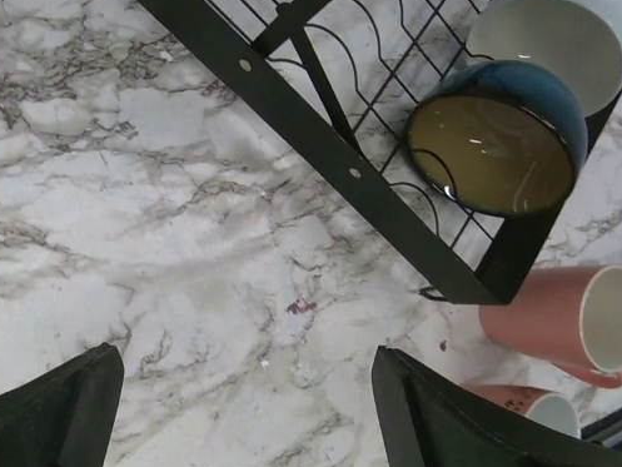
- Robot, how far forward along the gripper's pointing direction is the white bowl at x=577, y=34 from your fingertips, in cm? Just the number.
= 28.2
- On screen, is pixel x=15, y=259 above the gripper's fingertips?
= yes
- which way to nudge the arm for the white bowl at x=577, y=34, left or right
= right
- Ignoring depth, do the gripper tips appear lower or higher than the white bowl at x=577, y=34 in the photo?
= lower
